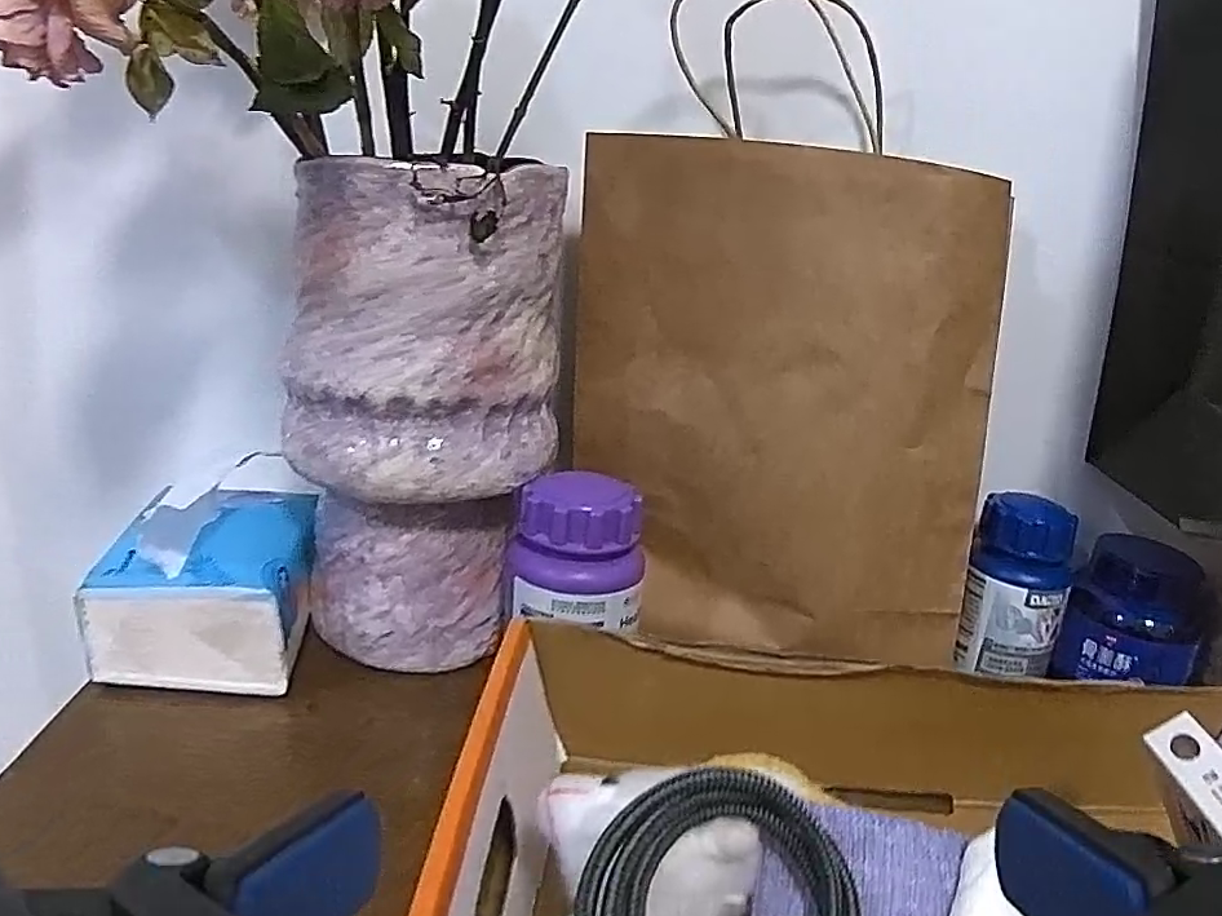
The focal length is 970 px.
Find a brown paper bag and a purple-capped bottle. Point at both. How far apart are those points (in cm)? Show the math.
Brown paper bag: at (786, 318), depth: about 42.0 cm
Purple-capped bottle: at (578, 563), depth: about 40.9 cm
Gap across the image: about 14.2 cm
Depth gap = 42.0 - 40.9 = 1.1 cm
Distance = sqrt(gap across the image^2 + depth gap^2) = sqrt(14.2^2 + 1.1^2) = 14.2 cm
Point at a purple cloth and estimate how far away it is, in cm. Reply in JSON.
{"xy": [907, 867], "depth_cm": 27.2}
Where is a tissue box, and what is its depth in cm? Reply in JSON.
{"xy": [212, 610], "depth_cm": 38.7}
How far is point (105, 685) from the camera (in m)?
0.391
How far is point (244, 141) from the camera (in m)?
0.454
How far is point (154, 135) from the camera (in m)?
0.450
